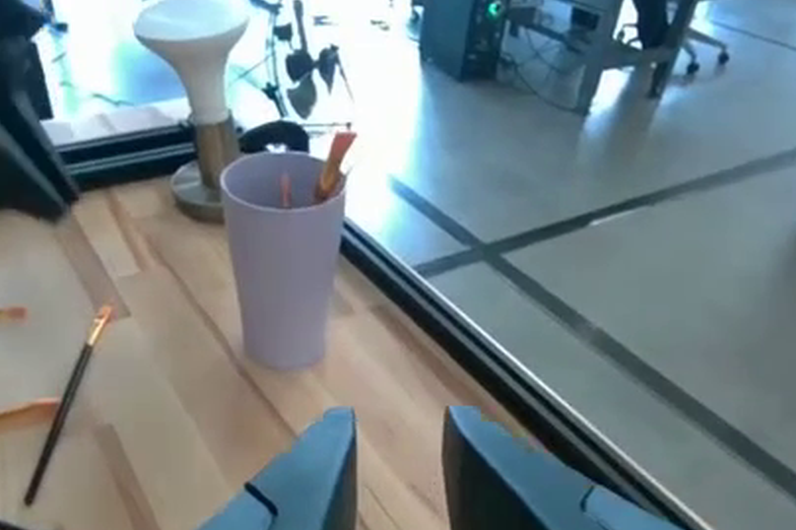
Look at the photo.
1. Could you tell me how long the lilac plastic cup is in the real world?
It's about 5.6 inches long.
2. Let me know whether the lilac plastic cup exceeds 4 inches in width.
Nope.
3. Can you measure the thin orange-tipped brush at pixel (2, 314) to the lilac plastic cup at pixel (282, 239)?
About 9.5 inches apart.
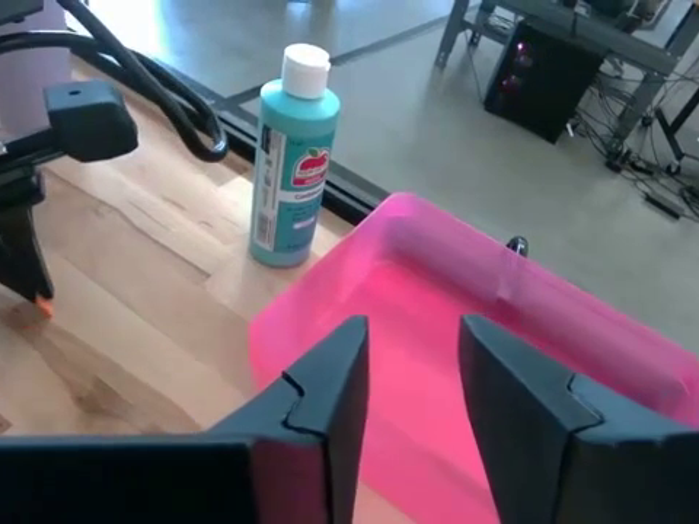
4. Let me know whether the blue bottle exceeds 3 inches in width.
Nope.
5. Can you measure the blue bottle at pixel (299, 115) to the pink tray at pixel (415, 271)?
About 6.7 inches apart.
